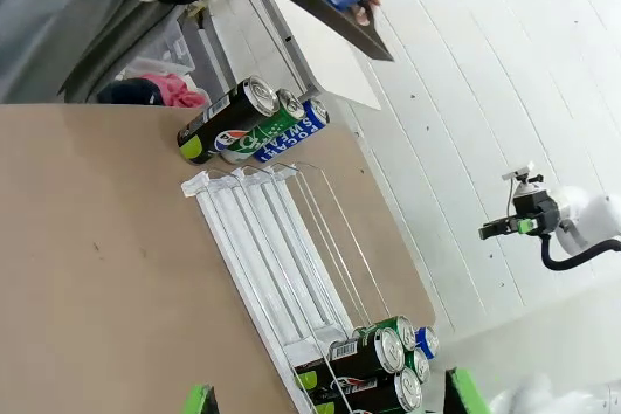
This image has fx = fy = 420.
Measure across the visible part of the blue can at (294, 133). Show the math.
Real span ≈ 12.7 cm
Edges: (267, 161), (323, 105)
Apparent span = √((323 - 267)² + (161 - 105)²) = 79 px
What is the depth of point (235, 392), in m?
0.45
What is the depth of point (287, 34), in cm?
107.5
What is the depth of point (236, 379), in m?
0.46
